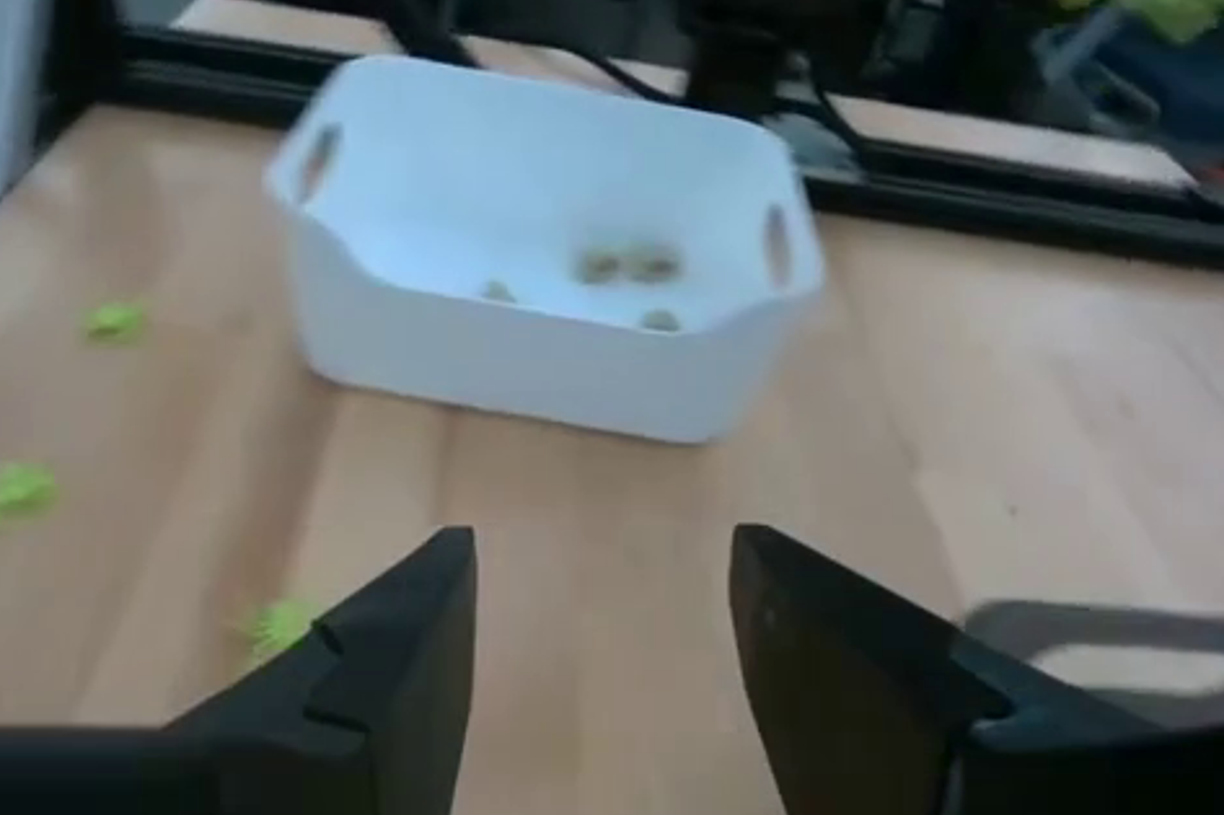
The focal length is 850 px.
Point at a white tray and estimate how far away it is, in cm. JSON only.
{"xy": [536, 389], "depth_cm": 32.1}
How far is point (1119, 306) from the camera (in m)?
0.463
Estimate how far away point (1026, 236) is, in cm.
49.9
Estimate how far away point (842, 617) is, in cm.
7.8
